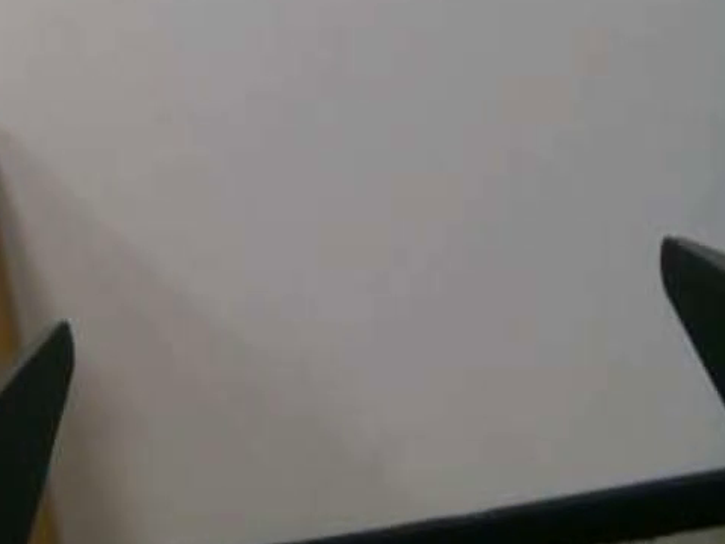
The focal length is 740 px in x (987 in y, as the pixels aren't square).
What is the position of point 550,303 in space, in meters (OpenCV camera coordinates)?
(0.183, 0.022, 0.734)

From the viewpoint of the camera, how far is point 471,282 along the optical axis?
2.361ft

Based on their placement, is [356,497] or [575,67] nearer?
[575,67]

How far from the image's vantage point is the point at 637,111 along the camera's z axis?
0.685 meters

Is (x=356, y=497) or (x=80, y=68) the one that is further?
(x=356, y=497)

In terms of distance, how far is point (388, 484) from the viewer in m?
0.776

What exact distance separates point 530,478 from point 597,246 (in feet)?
0.653

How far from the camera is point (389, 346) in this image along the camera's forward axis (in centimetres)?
73.1

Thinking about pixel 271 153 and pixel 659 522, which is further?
pixel 659 522

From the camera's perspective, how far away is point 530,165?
69.0cm

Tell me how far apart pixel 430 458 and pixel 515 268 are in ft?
0.566

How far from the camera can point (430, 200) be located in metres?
0.691

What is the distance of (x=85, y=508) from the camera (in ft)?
2.461

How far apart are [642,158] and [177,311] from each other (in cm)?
45.2

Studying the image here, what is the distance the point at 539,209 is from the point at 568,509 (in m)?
0.256

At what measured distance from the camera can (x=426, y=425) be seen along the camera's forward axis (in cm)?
76.0

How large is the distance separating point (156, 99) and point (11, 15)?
0.441ft

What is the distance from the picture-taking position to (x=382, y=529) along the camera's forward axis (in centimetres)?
79.2

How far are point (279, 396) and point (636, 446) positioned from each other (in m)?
0.373

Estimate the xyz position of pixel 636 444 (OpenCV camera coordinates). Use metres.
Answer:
(0.283, 0.132, 0.791)

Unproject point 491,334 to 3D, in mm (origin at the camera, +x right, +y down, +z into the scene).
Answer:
(126, 44, 737)
